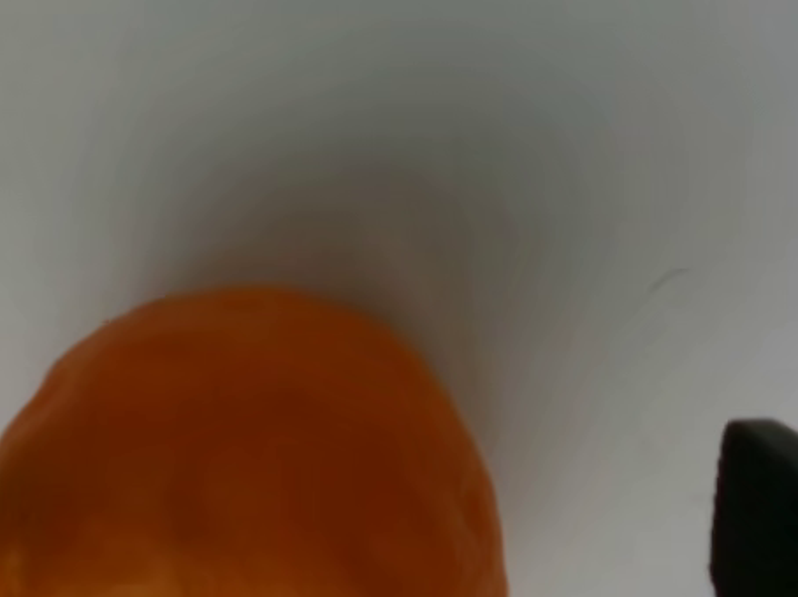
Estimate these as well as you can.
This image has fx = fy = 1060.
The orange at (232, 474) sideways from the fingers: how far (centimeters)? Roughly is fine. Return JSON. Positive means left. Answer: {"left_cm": 1}
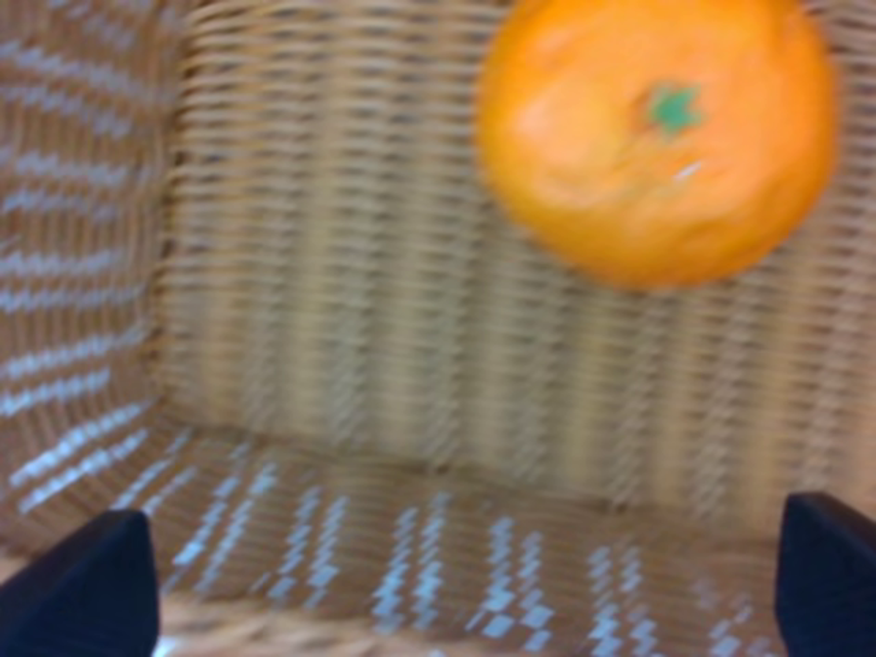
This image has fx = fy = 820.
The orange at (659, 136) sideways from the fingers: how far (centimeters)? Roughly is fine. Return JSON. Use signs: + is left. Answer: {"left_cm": -4}
